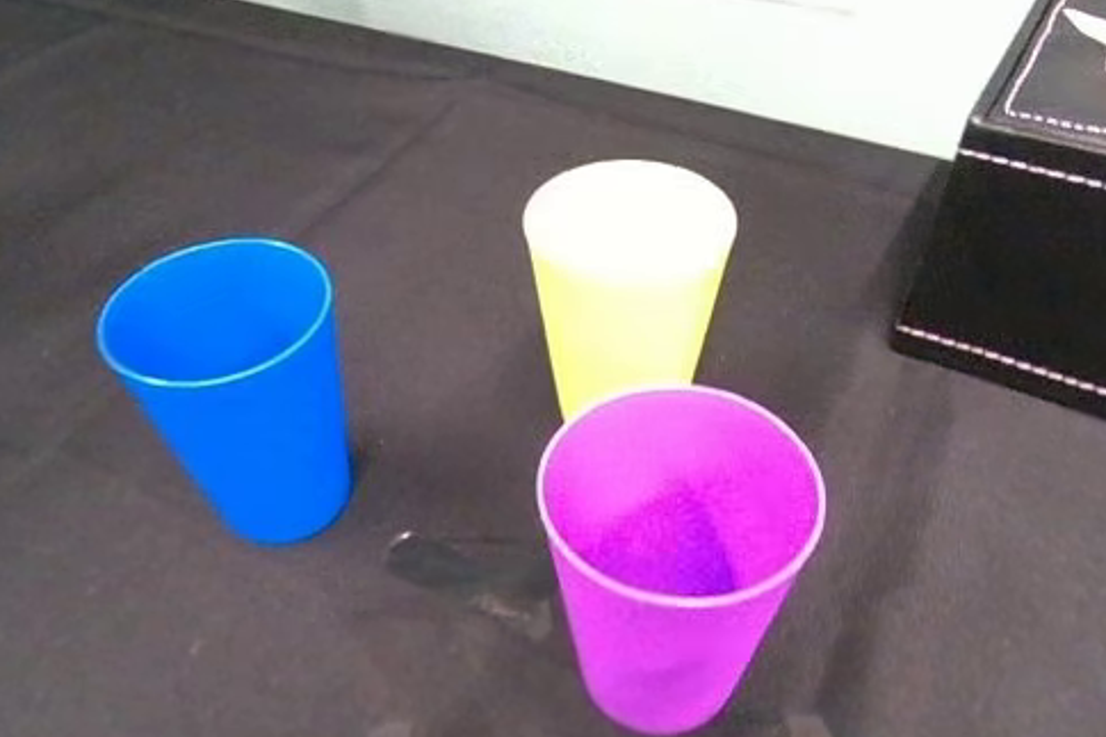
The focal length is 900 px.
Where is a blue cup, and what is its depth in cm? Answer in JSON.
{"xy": [220, 334], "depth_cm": 28.5}
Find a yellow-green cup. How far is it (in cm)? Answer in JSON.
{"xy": [630, 238], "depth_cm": 30.2}
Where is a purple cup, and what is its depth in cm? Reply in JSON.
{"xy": [680, 498], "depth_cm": 24.2}
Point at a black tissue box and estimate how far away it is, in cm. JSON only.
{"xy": [1086, 281], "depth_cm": 29.0}
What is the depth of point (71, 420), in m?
0.337
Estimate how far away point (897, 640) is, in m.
0.264
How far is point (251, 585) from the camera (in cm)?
28.4
